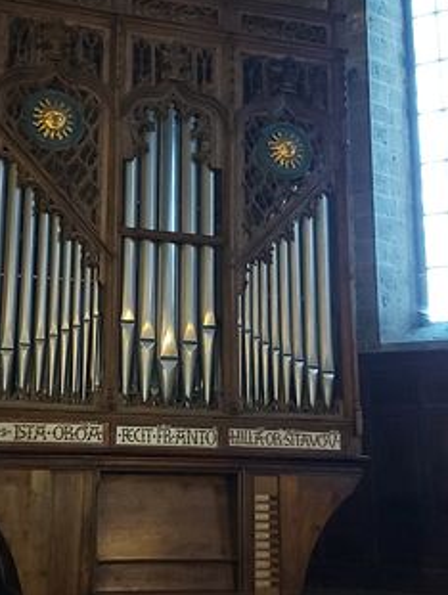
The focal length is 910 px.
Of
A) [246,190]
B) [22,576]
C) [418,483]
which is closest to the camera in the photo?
[22,576]

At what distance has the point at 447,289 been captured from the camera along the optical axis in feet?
30.8

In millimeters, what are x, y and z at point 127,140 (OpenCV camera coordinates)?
(-598, -970, 5592)

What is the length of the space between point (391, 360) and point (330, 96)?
3.19 metres

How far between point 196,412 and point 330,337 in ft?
3.40

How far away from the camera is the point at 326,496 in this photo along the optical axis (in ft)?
18.3

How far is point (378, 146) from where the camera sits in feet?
31.0

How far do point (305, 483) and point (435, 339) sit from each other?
11.9 ft

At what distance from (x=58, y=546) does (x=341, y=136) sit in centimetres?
319

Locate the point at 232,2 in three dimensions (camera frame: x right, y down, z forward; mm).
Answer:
(56, -1961, 6048)

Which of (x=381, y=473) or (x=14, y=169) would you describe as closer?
(x=14, y=169)

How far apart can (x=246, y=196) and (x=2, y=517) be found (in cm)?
246

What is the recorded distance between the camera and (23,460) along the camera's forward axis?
495 cm

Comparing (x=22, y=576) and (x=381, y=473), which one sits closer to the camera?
(x=22, y=576)

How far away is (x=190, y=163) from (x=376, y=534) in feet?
13.9

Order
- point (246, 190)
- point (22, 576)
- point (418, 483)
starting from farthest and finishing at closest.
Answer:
point (418, 483)
point (246, 190)
point (22, 576)

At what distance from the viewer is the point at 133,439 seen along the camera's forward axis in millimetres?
5135

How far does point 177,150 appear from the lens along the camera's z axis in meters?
5.75

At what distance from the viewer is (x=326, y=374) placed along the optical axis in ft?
18.7

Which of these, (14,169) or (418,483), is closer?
(14,169)

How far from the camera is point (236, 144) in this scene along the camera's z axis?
583cm

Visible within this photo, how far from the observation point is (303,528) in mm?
5483

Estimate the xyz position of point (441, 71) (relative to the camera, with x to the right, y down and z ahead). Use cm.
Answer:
(232, -242, 987)
